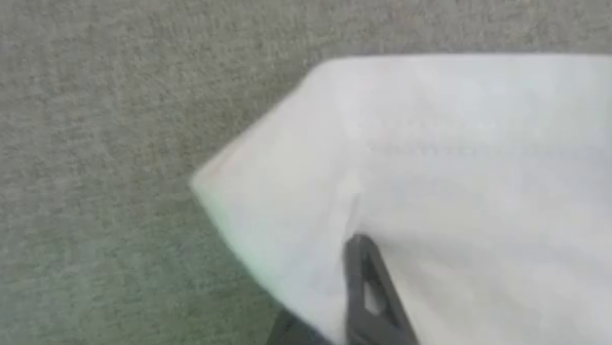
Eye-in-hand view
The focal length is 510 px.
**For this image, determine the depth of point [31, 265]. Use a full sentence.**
From the viewpoint of this photo, point [31, 265] is 105 millimetres away.

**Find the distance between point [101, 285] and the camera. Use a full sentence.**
The camera sees point [101, 285] at a depth of 105 millimetres.

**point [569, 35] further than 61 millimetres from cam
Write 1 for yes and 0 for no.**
1

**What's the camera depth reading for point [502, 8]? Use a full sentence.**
Along the camera's viewing axis, point [502, 8] is 108 millimetres out.

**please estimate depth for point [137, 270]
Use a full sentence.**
Point [137, 270] is at a depth of 105 millimetres.

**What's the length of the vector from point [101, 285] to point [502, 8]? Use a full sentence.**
The distance from point [101, 285] to point [502, 8] is 102 millimetres.

